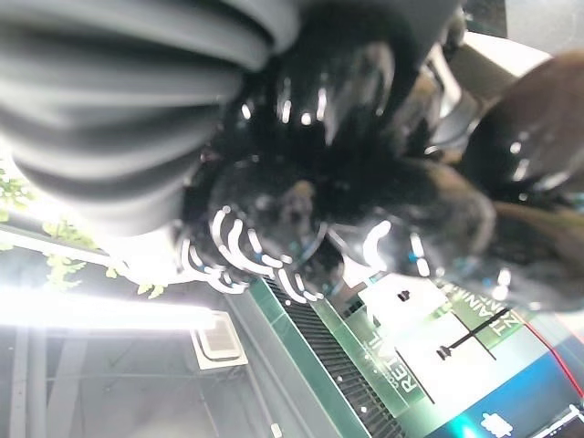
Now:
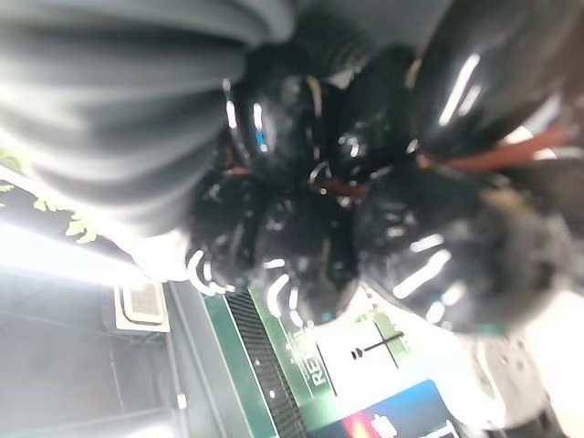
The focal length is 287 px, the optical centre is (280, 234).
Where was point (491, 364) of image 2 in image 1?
out of view
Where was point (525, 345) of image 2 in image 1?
out of view
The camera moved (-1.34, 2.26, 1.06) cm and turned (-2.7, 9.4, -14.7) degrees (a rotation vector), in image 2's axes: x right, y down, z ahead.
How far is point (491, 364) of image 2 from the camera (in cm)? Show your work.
Same point in image 1: out of view, so can't triangulate
Depth ~ 18.6 cm
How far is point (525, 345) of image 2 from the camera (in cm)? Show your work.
Same point in image 1: out of view, so can't triangulate
Depth ~ 19.5 cm
